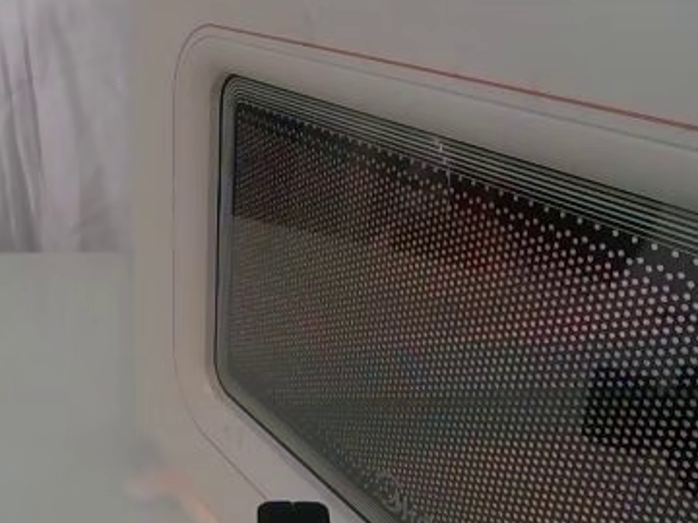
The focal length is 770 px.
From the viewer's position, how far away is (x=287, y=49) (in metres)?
0.223

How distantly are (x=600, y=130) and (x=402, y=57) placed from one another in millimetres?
52

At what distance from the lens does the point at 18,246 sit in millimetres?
678

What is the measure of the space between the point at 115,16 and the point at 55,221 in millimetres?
194

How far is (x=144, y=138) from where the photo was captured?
0.299 meters

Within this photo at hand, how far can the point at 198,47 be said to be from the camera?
0.850 feet

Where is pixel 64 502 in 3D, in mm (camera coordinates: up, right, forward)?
(-115, -135, 352)

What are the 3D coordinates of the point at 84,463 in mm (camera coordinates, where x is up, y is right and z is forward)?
(-104, -135, 380)

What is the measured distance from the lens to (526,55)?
164 millimetres

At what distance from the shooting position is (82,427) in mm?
406

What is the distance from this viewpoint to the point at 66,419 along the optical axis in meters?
0.412

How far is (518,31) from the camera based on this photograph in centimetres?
17.1

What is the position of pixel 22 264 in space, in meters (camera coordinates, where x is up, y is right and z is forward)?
(-0.002, -0.266, 0.597)

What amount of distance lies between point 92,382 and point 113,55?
318 mm

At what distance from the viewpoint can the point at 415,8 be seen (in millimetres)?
186
